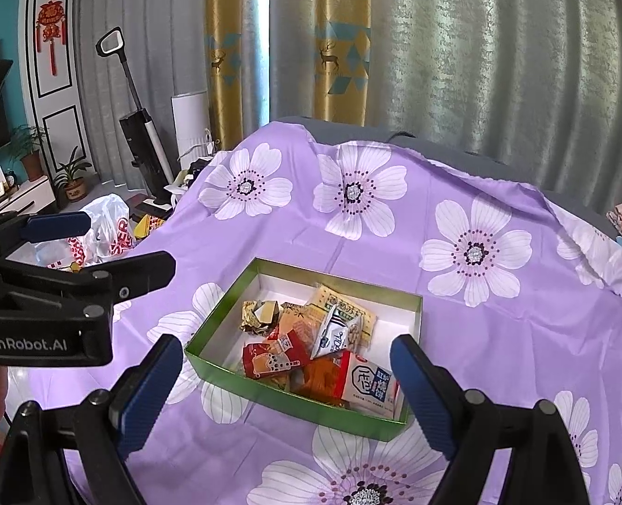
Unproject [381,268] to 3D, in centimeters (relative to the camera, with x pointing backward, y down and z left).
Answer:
(-55.6, 3.1, -14.1)

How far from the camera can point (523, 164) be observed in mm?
753

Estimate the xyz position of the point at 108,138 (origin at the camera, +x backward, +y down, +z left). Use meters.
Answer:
(-1.604, -0.870, 1.473)

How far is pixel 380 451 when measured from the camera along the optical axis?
27.4 centimetres

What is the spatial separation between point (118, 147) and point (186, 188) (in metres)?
1.440

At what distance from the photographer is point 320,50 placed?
0.845 metres

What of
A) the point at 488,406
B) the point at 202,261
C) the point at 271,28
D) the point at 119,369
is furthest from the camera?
the point at 271,28

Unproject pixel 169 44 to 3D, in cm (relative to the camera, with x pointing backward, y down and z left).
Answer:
(-103.8, -107.2, 69.2)

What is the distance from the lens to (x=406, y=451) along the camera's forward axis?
27.1 centimetres

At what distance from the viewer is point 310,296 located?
0.464 m

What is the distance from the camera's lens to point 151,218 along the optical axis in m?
1.174

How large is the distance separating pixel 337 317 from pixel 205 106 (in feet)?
3.667

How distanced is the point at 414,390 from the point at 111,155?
7.767 ft

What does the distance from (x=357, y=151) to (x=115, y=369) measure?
0.625 meters

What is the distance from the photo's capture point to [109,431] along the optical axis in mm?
55

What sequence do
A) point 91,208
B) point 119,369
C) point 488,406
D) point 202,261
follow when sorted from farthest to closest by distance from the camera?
point 91,208, point 202,261, point 119,369, point 488,406

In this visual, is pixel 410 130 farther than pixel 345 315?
Yes

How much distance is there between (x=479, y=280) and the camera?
1.654 ft

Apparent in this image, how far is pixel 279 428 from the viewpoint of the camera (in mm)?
299

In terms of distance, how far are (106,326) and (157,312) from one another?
1.363 ft

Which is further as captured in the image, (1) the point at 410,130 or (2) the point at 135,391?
(1) the point at 410,130

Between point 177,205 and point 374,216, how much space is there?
1.685 ft

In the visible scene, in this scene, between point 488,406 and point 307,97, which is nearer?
point 488,406
